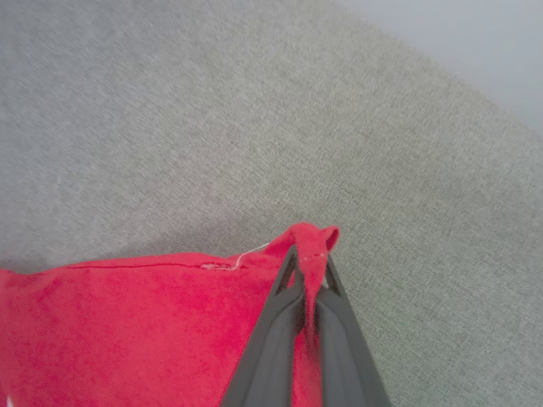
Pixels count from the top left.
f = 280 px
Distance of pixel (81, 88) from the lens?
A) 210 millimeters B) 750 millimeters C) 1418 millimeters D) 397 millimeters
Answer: A
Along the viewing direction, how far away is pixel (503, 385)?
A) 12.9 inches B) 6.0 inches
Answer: B
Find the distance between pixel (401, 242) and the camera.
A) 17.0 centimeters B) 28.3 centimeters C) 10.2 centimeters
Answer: A
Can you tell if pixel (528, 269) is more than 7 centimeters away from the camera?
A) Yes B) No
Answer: A
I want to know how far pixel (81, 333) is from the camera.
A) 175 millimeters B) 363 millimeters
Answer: A
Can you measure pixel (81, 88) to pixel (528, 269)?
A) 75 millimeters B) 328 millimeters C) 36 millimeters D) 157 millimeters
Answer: B
